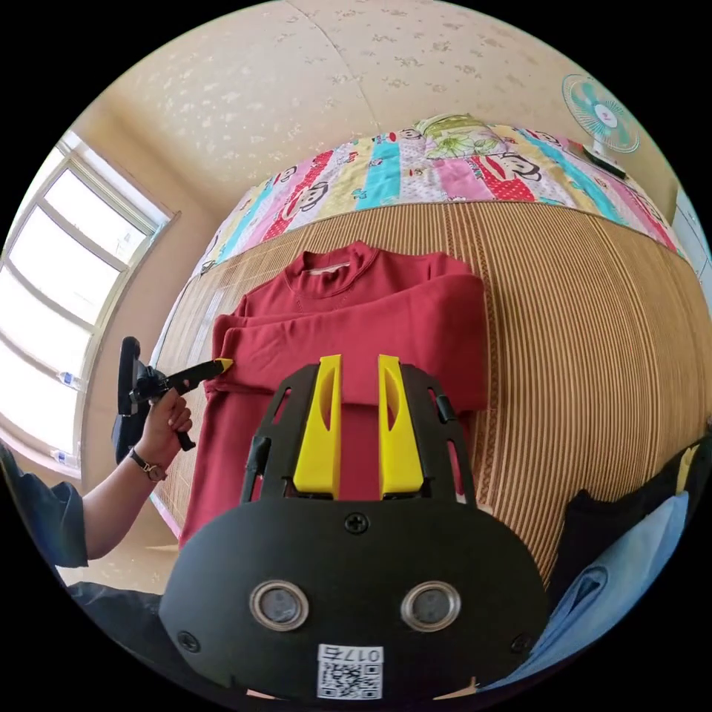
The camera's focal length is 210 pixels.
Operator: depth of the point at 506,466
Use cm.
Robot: 20cm.
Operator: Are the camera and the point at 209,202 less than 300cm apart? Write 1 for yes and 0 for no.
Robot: 1
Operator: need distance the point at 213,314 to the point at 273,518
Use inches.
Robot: 29in.
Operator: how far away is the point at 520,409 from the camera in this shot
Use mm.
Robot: 219mm.
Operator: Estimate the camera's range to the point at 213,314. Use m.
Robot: 0.59m.
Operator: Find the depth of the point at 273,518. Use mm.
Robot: 45mm.
